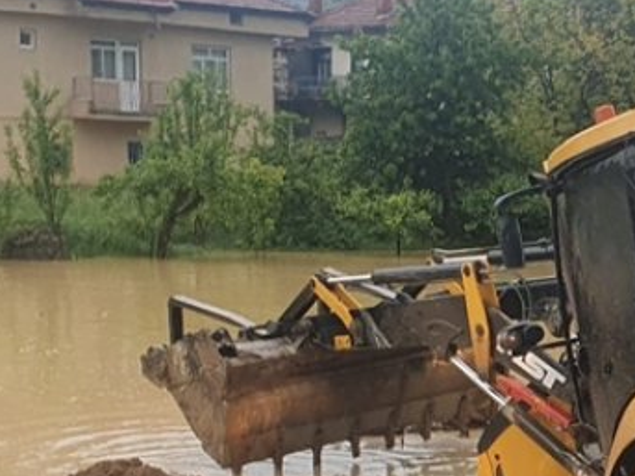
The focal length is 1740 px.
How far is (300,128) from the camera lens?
4063 centimetres

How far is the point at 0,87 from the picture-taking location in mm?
41740

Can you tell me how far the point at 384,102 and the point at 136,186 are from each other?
5.48 m

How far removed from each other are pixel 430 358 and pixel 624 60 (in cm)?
2552

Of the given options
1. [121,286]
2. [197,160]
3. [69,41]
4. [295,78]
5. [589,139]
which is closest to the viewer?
[589,139]

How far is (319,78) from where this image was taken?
5634cm

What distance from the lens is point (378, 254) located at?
33765mm

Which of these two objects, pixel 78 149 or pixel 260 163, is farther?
pixel 78 149

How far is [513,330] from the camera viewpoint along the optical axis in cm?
928

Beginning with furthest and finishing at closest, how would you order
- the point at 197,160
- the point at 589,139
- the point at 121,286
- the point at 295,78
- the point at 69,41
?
1. the point at 295,78
2. the point at 69,41
3. the point at 197,160
4. the point at 121,286
5. the point at 589,139

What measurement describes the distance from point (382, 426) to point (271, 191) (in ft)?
69.0

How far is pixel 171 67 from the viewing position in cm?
4478

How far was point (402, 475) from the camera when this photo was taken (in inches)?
467

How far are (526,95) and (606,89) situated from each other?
85.3 inches

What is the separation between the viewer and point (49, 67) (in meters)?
42.5

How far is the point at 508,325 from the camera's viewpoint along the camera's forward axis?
9.66 meters

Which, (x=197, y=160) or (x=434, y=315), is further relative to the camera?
(x=197, y=160)

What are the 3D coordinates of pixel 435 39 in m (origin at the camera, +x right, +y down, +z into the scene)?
(2.33, -3.87, 34.53)

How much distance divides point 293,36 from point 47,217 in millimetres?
17588

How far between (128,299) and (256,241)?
28.9ft

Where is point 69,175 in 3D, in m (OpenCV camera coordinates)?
(-4.27, -1.07, 32.17)

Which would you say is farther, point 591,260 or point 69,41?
point 69,41

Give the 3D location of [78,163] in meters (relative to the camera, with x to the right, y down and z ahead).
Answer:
(-5.57, -1.72, 43.62)
